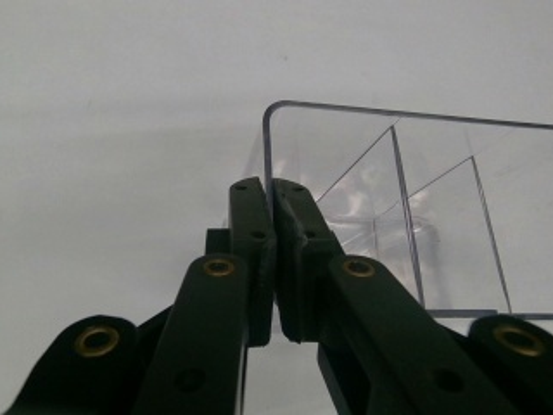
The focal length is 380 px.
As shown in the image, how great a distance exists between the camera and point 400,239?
21.9cm

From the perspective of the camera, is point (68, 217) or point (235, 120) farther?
point (235, 120)

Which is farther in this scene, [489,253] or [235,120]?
[489,253]

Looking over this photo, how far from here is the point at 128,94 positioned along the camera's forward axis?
201 millimetres

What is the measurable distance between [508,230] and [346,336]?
0.726 feet

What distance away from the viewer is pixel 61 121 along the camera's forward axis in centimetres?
18.8

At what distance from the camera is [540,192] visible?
26.2cm

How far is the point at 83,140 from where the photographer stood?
0.189 meters

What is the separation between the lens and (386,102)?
0.813 ft

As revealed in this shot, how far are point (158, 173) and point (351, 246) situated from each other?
0.113m

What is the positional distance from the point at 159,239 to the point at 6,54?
5.19 inches

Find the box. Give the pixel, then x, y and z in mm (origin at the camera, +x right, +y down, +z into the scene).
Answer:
(444, 215), at (101, 5, 236)

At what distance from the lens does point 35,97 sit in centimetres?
18.7

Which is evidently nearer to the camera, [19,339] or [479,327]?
[479,327]

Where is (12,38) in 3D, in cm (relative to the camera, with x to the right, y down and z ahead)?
(-14.5, -9.3, 19.0)

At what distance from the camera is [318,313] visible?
8.4 cm

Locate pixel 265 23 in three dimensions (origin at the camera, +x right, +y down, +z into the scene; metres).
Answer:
(-0.008, -0.117, 0.238)
